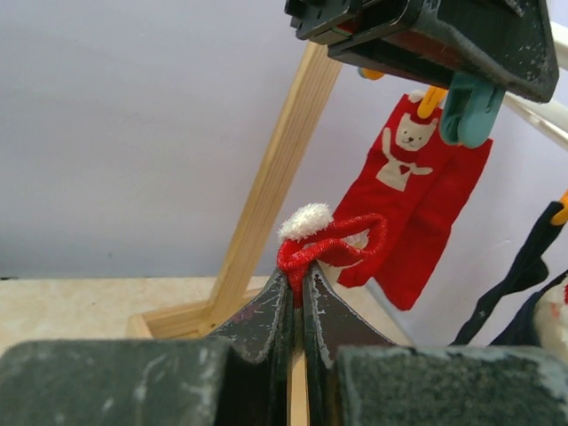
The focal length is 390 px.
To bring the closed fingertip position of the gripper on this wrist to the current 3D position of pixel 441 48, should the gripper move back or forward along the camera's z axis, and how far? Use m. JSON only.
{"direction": "back", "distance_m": 0.037}

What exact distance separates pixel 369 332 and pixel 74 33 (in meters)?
0.541

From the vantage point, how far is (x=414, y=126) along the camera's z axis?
1.271 feet

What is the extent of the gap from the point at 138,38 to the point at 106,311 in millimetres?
371

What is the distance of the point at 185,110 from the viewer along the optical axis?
1.893ft

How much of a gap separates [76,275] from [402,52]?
2.191ft

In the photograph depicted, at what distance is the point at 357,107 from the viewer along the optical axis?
675 millimetres

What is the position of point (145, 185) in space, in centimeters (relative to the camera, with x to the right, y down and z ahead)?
(-21.8, -4.3, 62.1)

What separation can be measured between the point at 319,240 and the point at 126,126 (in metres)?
0.502

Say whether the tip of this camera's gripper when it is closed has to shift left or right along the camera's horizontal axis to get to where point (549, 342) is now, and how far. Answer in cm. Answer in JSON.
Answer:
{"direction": "right", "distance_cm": 8.1}

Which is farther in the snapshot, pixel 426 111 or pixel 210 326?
pixel 210 326

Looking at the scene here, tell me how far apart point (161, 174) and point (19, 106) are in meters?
0.196

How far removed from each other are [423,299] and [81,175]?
2.023 feet

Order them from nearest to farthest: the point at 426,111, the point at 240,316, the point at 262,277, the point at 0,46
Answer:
the point at 240,316 → the point at 426,111 → the point at 0,46 → the point at 262,277

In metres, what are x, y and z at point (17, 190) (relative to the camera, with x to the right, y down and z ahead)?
(-0.372, -0.032, 0.560)

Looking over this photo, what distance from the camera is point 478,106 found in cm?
13.9

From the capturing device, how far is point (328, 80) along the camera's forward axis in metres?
0.418

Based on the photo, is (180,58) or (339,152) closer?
(180,58)

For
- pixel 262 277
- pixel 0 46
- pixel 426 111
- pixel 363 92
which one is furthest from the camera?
pixel 262 277

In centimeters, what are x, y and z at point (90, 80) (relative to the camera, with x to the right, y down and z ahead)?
(-25.0, -17.2, 51.4)

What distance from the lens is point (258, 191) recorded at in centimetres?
46.1

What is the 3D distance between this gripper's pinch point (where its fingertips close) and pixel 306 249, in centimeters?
1.9

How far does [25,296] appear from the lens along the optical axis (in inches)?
21.09

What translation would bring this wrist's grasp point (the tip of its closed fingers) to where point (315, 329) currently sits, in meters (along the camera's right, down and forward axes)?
(0.000, 0.004, -0.065)

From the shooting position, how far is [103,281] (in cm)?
60.3

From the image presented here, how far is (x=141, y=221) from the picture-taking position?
653 mm

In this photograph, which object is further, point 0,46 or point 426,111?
point 0,46
